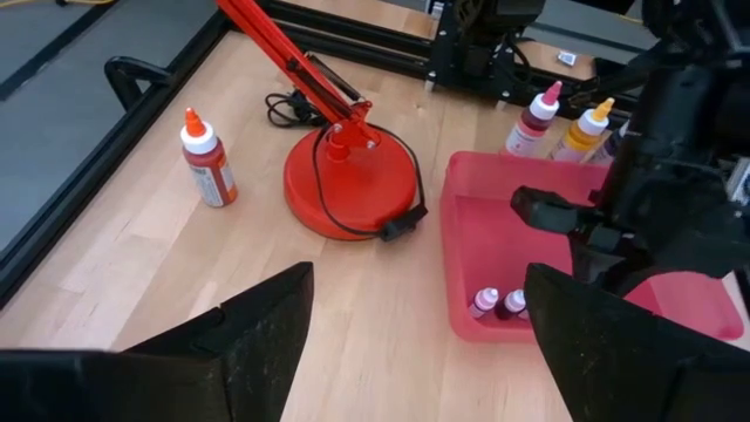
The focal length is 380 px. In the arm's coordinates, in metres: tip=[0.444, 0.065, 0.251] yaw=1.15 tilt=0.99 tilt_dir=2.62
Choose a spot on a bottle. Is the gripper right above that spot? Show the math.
Bottle: pixel (204, 152)
Going straight down, the gripper lands at: (346, 416)
Gap right in the image ≈ -0.143 m
Gap up in the image ≈ 0.191 m
Image right, in the arm's axes = (cos(yaw), sin(yaw)) = (cos(1.15), sin(1.15)) = (0.408, 0.913)
Image up, in the arm's axes = (-sin(yaw), cos(yaw)) = (-0.913, 0.408)
Move = gap right × image right + gap up × image up = -0.143 × (0.408, 0.913) + 0.191 × (-0.913, 0.408) = (-0.233, -0.053) m
New position = tip + move = (0.444, 0.065) + (-0.233, -0.053) = (0.211, 0.012) m
Length of the move = √((-0.233)² + (-0.053)²) = 0.239 m
Lined up (within 0.02 m)? 0.239 ≥ 0.02, so no
